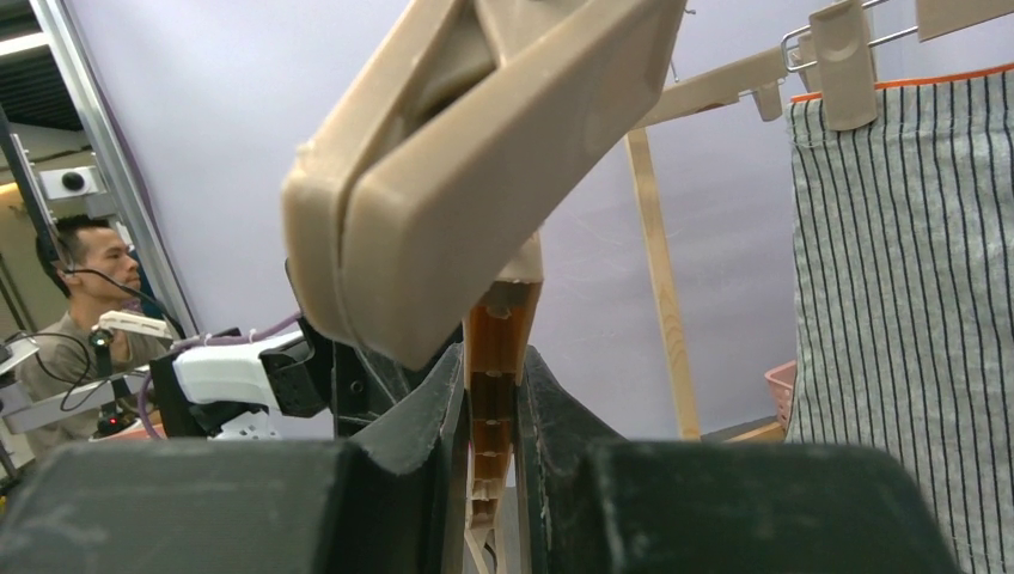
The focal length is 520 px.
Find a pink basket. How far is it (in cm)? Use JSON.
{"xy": [780, 377], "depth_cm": 73.2}
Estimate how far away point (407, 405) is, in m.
0.097
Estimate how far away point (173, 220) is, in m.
0.723
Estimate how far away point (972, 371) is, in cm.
25.8
